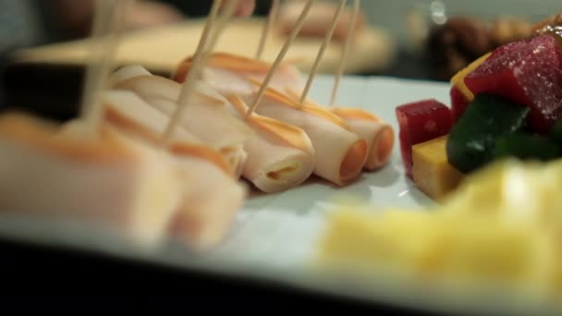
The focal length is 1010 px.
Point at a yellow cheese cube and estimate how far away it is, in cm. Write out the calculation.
Position in the image: (433, 169)
Edges: (426, 141), (443, 197)
Size in pixels = √((443 − 426)² + (197 − 141)²) = 59 px
Real size ≈ 2.1 cm
Distance from the camera = focal length × real size / size in pixels = 1010 × 2.1 / 59 = 35.9 cm
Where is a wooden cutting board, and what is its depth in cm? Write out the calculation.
Position in the image: (230, 41)
Edges: (17, 52), (394, 49)
Size in pixels = √((394 − 17)² + (52 − 49)²) = 377 px
Real size ≈ 29.4 cm
Distance from the camera = focal length × real size / size in pixels = 1010 × 29.4 / 377 = 78.8 cm
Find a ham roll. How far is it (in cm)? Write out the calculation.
Position in the image: (264, 144)
Edges: (131, 78), (311, 172)
Size in pixels = √((311 − 131)² + (172 − 78)²) = 203 px
Real size ≈ 7.6 cm
Distance from the camera = focal length × real size / size in pixels = 1010 × 7.6 / 203 = 37.8 cm
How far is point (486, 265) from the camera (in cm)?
26.4
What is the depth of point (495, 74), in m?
0.36
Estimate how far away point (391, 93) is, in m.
0.48
